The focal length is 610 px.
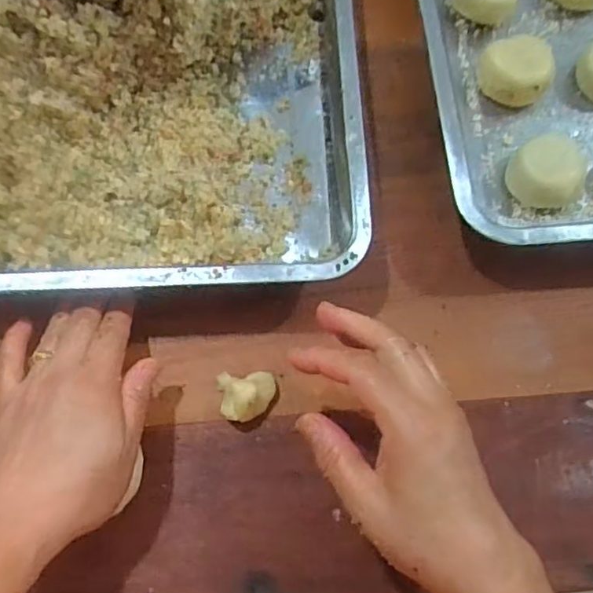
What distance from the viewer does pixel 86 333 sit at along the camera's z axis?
0.373 meters

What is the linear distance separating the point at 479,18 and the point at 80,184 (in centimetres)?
34.5

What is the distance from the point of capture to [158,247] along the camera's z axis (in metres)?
0.420

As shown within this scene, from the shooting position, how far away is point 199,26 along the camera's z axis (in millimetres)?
420

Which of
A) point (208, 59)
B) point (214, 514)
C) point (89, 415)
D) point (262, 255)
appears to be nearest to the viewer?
point (89, 415)

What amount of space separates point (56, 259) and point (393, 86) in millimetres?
291

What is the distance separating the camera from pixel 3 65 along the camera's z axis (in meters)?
0.408

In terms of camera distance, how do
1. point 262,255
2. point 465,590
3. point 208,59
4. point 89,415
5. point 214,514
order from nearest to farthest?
point 465,590 → point 89,415 → point 214,514 → point 262,255 → point 208,59

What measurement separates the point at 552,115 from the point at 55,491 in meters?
0.436

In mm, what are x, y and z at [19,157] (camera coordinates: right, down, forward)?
(-196, -98, 425)

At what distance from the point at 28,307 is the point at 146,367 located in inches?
4.10

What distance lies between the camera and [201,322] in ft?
1.459

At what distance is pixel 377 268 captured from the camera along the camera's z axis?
44.1 cm

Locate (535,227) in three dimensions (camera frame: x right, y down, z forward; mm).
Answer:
(161, -47, 411)

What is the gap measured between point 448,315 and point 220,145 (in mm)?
208

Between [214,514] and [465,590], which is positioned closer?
[465,590]

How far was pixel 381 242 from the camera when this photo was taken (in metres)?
0.444

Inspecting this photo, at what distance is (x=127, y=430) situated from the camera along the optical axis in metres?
0.341

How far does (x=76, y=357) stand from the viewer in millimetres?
362

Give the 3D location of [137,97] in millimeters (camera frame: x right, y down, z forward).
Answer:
(-120, -150, 455)

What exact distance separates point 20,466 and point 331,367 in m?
0.171

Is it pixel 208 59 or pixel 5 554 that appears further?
pixel 208 59

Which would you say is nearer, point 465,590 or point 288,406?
point 465,590
